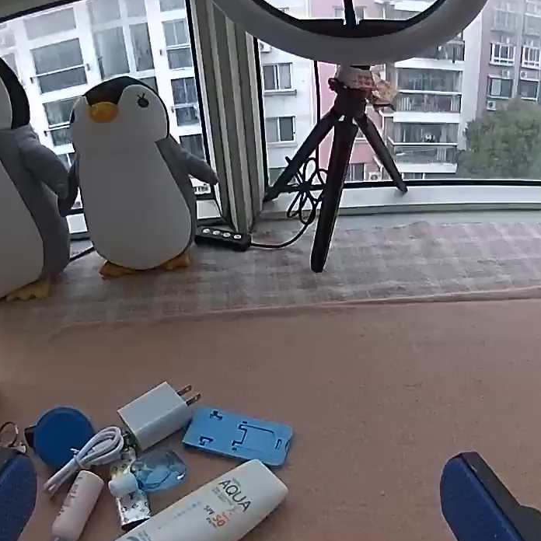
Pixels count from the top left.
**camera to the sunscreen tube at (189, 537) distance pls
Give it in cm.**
Approx. 27 centimeters

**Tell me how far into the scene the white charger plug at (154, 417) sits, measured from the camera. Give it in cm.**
Approx. 35 centimeters

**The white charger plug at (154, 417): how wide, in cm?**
Approx. 5 centimeters

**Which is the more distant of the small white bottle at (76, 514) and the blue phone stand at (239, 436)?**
The blue phone stand

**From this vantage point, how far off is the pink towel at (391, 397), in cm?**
Approx. 37 centimeters

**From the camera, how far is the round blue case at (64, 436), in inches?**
Approx. 13 inches

